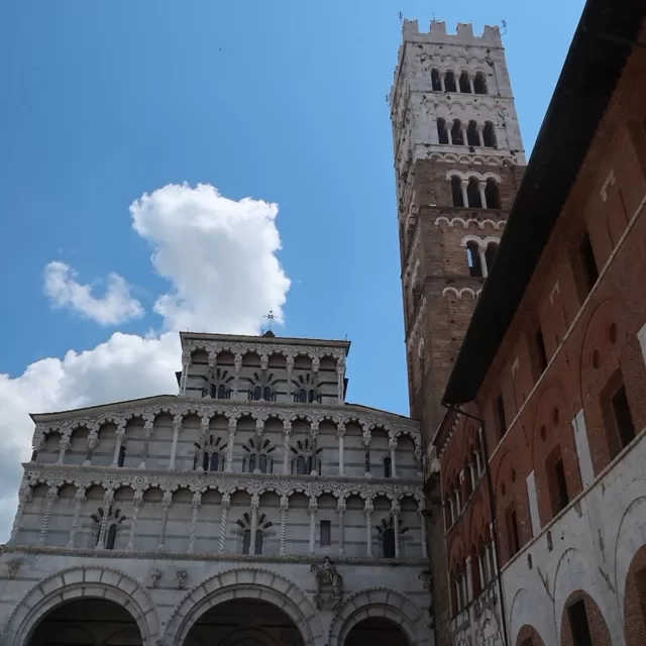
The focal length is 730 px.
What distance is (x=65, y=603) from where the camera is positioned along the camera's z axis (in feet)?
81.8

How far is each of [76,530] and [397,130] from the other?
28.4 metres

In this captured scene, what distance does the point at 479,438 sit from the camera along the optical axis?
20.1 m

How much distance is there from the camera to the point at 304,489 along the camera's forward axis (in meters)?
27.4

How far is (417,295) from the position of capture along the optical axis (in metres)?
32.6

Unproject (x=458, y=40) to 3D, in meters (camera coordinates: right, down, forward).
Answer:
(7.91, -16.45, 42.28)

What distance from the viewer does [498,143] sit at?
37031mm

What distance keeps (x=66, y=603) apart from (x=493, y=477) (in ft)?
52.2

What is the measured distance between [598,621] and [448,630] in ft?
41.9

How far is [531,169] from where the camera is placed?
1266 cm

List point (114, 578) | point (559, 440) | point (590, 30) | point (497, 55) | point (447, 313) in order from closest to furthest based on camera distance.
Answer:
point (590, 30)
point (559, 440)
point (114, 578)
point (447, 313)
point (497, 55)

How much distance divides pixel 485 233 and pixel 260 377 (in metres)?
12.0

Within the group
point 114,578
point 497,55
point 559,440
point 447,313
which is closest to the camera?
point 559,440

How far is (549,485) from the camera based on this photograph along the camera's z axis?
14.3 metres

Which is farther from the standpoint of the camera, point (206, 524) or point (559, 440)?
point (206, 524)

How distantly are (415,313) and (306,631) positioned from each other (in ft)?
47.1

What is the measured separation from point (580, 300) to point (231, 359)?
64.3 ft

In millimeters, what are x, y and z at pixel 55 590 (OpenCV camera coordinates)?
(-9116, 9116, 24672)

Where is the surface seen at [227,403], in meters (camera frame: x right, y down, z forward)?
(-3.83, 3.22, 29.12)

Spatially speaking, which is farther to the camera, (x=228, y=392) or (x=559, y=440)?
(x=228, y=392)

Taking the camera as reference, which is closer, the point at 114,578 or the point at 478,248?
the point at 114,578

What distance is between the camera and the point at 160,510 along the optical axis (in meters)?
26.7

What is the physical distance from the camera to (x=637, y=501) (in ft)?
34.2
